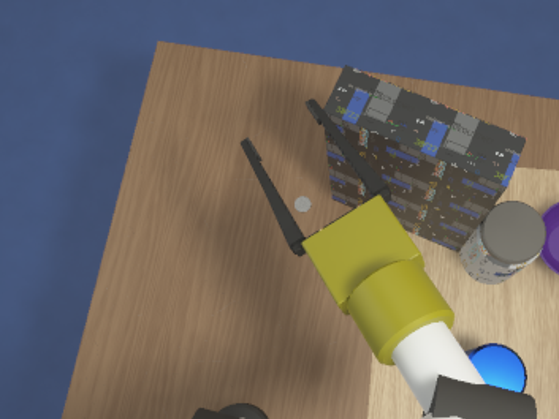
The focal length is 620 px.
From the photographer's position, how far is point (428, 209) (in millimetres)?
720

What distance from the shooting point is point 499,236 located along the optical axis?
0.689m

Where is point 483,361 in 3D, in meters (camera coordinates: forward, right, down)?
(0.681, 0.232, 0.173)

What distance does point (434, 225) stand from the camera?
0.764 meters

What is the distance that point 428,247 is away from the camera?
32.92 inches

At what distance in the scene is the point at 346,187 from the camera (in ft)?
2.588

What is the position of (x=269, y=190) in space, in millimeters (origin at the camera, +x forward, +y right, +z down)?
(529, -7, -15)

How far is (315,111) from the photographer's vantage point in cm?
55.5

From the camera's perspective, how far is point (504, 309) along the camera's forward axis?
0.800m

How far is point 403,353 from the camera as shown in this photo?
0.412m
